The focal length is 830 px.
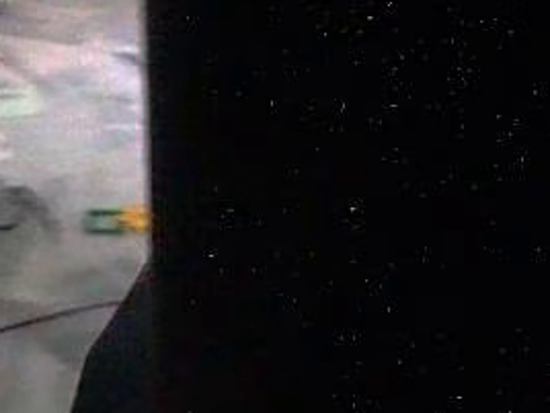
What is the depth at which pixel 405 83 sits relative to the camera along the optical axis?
0.205 ft

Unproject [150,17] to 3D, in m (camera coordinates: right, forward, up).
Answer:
(-0.009, 0.060, 0.014)

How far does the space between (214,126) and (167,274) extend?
0.012 metres

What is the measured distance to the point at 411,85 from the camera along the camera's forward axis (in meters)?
0.063

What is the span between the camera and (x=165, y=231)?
2.56 inches

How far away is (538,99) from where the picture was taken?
63mm

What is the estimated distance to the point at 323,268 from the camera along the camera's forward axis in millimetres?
66

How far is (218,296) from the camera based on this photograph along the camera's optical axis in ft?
0.219

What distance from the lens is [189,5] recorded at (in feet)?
0.196

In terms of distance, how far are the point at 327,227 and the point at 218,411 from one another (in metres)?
0.018

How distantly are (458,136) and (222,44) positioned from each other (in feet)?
0.063

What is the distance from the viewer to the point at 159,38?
2.38 inches

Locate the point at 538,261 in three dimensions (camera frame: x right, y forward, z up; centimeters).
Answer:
(2.0, 6.6, -0.4)

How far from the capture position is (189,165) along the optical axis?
6.3 centimetres

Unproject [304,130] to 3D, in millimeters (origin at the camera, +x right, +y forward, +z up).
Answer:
(2, 63, 6)
